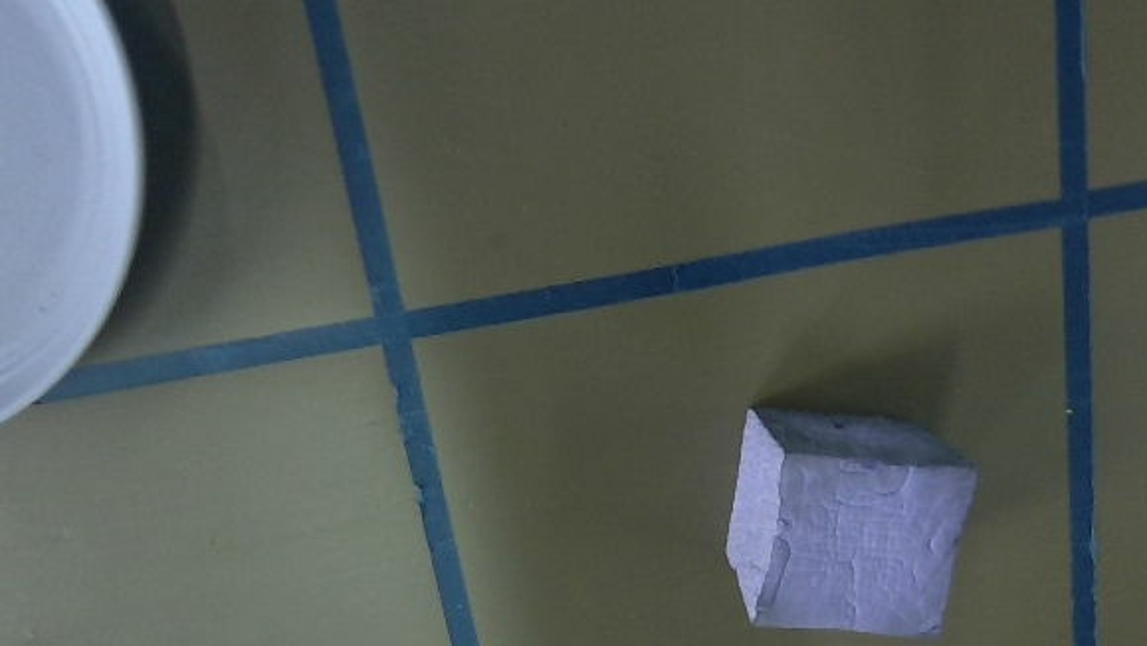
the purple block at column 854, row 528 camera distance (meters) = 0.298
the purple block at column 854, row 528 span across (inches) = 3.2
